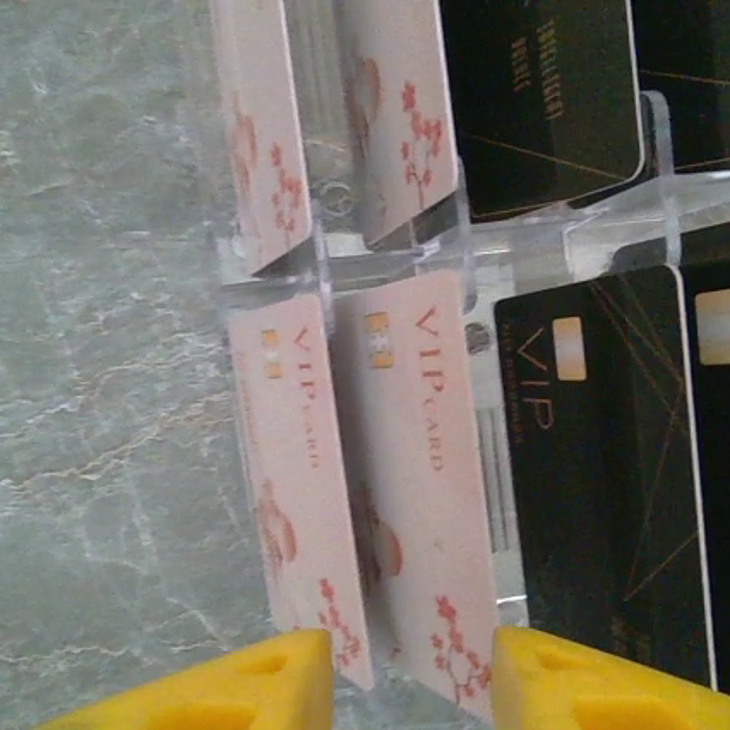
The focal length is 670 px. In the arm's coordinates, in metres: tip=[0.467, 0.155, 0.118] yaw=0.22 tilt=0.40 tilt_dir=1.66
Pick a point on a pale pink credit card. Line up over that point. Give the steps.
Pale pink credit card: pixel (400, 350)
Where the gripper would land: (400, 568)
Offset right in the picture: about 0.000 m
Offset up in the picture: about 0.043 m
Picture right, in the arm's axes = (cos(yaw), sin(yaw)) = (cos(0.22), sin(0.22)) = (0.976, 0.218)
Picture up, in the arm's axes = (-sin(yaw), cos(yaw)) = (-0.218, 0.976)
Move = offset right * picture right + offset up * picture up = 0.000 * (0.976, 0.218) + 0.043 * (-0.218, 0.976) = (-0.009, 0.042) m
Goal = tip + move = (0.467, 0.155) + (-0.009, 0.042) = (0.458, 0.197) m
Distance to move = sqrt((-0.009)^2 + 0.042^2) = 0.043 m
Lined up before the move (within 0.02 m)? 0.043 >= 0.02, so no
